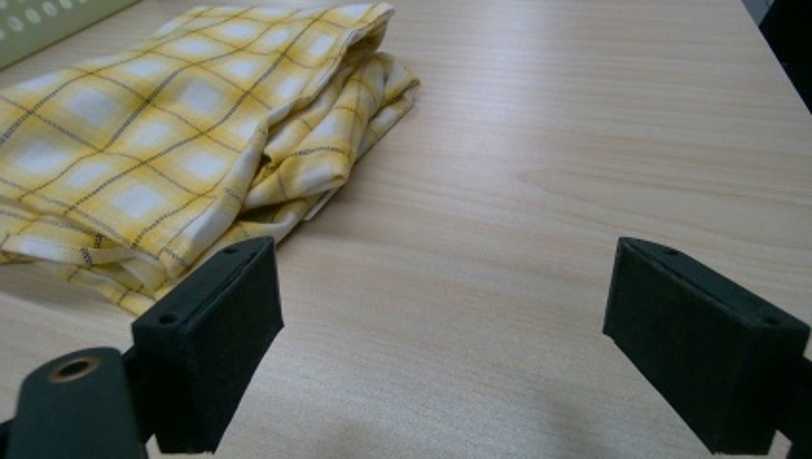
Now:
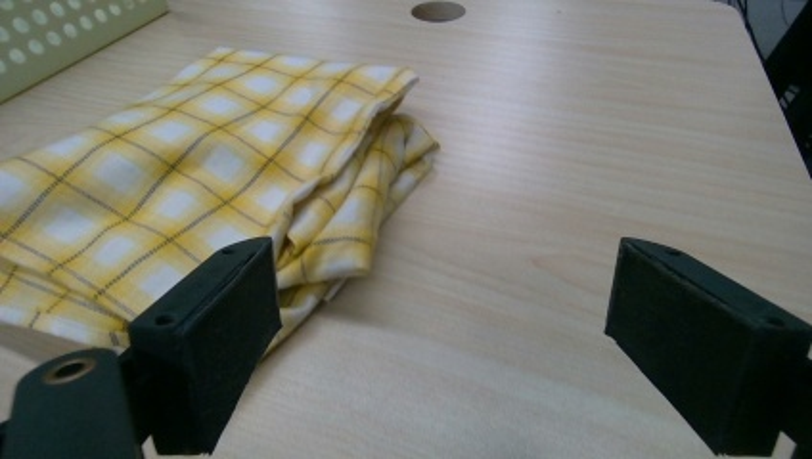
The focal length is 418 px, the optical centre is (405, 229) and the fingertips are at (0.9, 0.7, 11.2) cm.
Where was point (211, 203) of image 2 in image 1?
[187, 134]
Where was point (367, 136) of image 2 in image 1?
[344, 65]
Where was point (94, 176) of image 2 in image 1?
[66, 109]
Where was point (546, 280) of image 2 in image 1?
[531, 191]
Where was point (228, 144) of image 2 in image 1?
[204, 78]
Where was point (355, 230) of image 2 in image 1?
[332, 141]
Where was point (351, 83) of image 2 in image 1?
[327, 20]
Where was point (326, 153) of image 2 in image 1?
[303, 83]
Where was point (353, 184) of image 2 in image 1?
[331, 107]
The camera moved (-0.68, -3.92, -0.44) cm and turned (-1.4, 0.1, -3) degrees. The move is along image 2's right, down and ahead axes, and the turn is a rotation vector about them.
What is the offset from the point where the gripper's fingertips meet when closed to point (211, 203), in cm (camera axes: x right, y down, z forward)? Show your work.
In image 1: (187, 134)
Lens distortion: small
Corrected for the turn = (187, 134) rotated by (1.4, -0.1, 3) degrees = (190, 112)
Parallax in y = 112 - 203 = -91 px
Pixels from centre = 112 - 229 = -117 px
Depth = (focal length * move down - pixels from centre * move ahead) / parallax = (418 * (-3.92) - (-117) * (-0.44)) / (-91) = (-1638.56 - 51.48) / (-91) = -1690.04 / (-91) = 18.6 cm
Right of the camera = (x - centre x) * depth / focal length = (211 - 405) * 18.6 / 418 = -8.6 cm
Down from the camera = (y - centre y) * depth / focal length = (203 - 229) * 18.6 / 418 = -1.2 cm
Offset = (right, down, depth) - fingertips = (-8.6, -1.2, 18.6) - (0.9, 0.7, 11.2) = (-9.5, -1.9, 7.4) cm
Would closing now pinch that exact spot? no
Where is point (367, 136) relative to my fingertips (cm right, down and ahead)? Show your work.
In image 1: (344, 65)
Lens distortion: small
Corrected for the turn = (344, 65) rotated by (1.4, -0.1, 3) degrees = (352, 50)
Parallax in y = 50 - 136 = -86 px
Pixels from centre = 50 - 229 = -179 px
Depth = (focal length * move down - pixels from centre * move ahead) / parallax = (418 * (-3.92) - (-179) * (-0.44)) / (-86) = (-1638.56 - 78.76) / (-86) = -1717.32 / (-86) = 20.0 cm
Right of the camera = (x - centre x) * depth / focal length = (367 - 405) * 20.0 / 418 = -1.8 cm
Down from the camera = (y - centre y) * depth / focal length = (136 - 229) * 20.0 / 418 = -4.4 cm
Offset = (right, down, depth) - fingertips = (-1.8, -4.4, 20.0) - (0.9, 0.7, 11.2) = (-2.7, -5.1, 8.8) cm
Would closing now pinch that exact spot? no
